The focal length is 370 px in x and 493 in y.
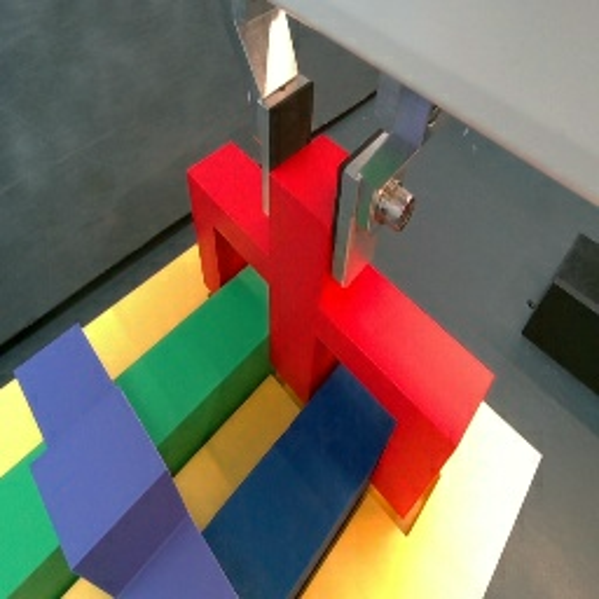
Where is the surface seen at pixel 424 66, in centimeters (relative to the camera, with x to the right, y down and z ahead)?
(2.6, -3.5, 7.1)

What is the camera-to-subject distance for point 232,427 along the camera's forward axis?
197mm

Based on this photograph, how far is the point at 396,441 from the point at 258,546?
64mm

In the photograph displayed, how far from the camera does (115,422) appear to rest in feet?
0.385

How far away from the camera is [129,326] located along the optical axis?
9.00 inches

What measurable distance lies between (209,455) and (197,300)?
0.082 meters

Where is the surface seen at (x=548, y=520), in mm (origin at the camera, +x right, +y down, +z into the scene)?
(164, 105, 233)

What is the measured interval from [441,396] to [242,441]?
10.7 cm

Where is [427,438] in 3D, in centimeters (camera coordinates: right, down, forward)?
(4.8, 3.7, 13.1)

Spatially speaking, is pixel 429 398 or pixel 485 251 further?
pixel 485 251

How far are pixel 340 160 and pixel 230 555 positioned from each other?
0.404 feet

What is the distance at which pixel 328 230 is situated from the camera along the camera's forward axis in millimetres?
124

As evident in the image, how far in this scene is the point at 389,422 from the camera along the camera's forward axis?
0.571 ft

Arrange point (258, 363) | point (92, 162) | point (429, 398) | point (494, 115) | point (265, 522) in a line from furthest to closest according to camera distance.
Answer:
point (92, 162) > point (258, 363) > point (265, 522) > point (429, 398) > point (494, 115)

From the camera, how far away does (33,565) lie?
0.139m

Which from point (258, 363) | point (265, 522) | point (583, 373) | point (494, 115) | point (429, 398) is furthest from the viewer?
point (583, 373)

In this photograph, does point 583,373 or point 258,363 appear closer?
point 258,363

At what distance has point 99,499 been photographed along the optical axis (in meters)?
0.106

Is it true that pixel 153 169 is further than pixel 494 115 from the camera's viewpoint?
Yes

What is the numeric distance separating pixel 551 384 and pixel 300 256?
0.252 metres

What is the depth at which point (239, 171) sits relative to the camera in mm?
186

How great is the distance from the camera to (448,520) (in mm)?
179

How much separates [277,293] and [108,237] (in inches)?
8.52
